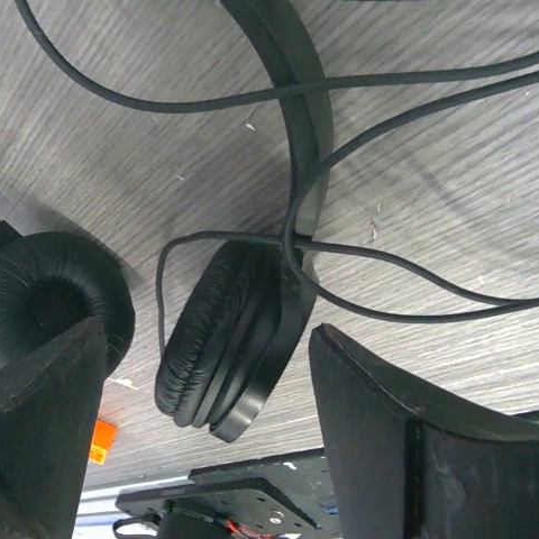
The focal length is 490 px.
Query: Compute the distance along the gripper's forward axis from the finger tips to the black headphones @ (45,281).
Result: 0.039 meters
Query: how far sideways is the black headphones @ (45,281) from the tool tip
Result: left 0.064 meters
